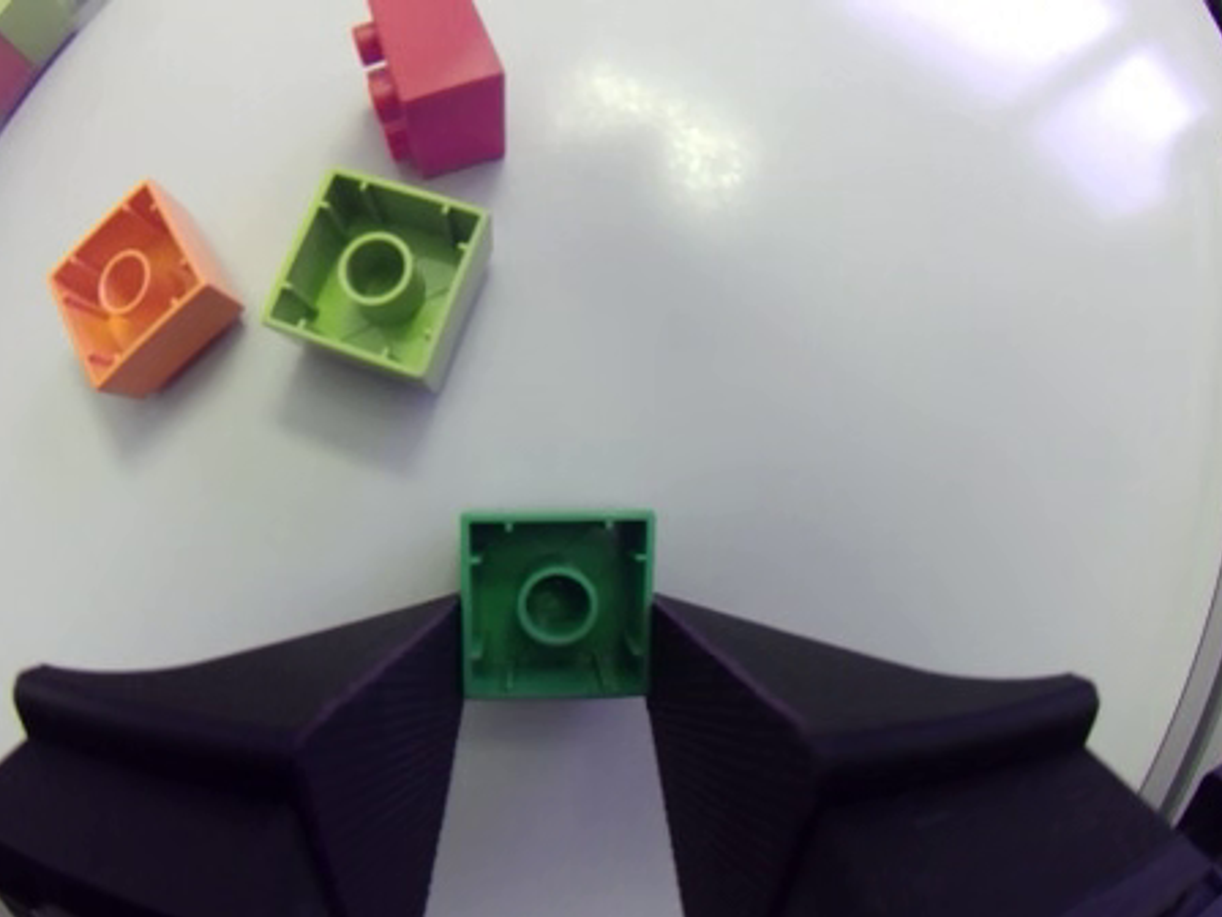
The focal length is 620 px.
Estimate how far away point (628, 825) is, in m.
0.120
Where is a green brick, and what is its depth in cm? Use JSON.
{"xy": [555, 563], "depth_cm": 10.1}
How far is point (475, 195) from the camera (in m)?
0.124
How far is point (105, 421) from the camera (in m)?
0.116
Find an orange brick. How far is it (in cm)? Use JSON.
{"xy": [148, 304], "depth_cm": 10.1}
